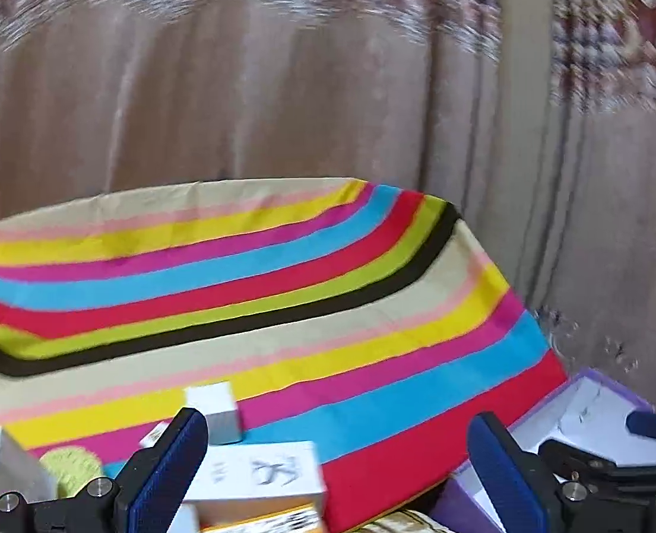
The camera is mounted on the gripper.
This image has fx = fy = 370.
Prompt: Is the distance from the camera to point (522, 295) greater than the distance to point (551, 493)? Write 1 for yes and 0 for no.
Response: 1

Prompt: Is the distance from the camera to point (561, 509) greater than the distance to point (31, 404)? Write 1 for yes and 0 for no.
Response: 0

Prompt: Is the distance from the camera to point (44, 193) greater than the distance to point (550, 187)? Write 1 for yes and 0 for no.
Response: 0

Prompt: Measure point (522, 295) to point (31, 404), straight line. Round it.
Response: Just about 125 centimeters.

Prompt: Along the viewing direction, how far away is point (81, 295)? Round it.
Response: Somewhere near 50 centimeters.

Prompt: Measure point (81, 295) to point (44, 193), straight line. Round it.
Response: roughly 22 centimeters

